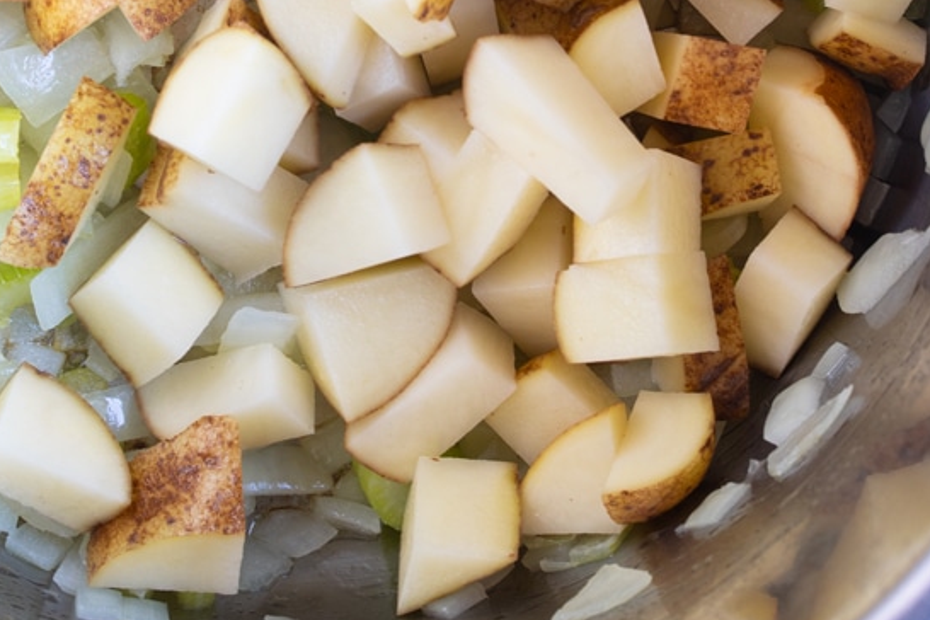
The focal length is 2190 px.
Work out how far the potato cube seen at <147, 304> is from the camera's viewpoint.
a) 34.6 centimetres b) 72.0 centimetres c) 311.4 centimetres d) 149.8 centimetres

a) 34.6 centimetres

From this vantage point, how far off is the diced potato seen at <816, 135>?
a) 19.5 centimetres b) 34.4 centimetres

b) 34.4 centimetres

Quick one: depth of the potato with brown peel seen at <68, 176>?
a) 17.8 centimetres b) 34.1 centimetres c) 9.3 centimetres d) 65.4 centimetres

b) 34.1 centimetres

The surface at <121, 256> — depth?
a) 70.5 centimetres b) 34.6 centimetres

b) 34.6 centimetres

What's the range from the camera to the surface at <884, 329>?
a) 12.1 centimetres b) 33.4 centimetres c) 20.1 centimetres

b) 33.4 centimetres

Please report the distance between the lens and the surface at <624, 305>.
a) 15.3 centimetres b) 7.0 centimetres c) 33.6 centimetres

c) 33.6 centimetres

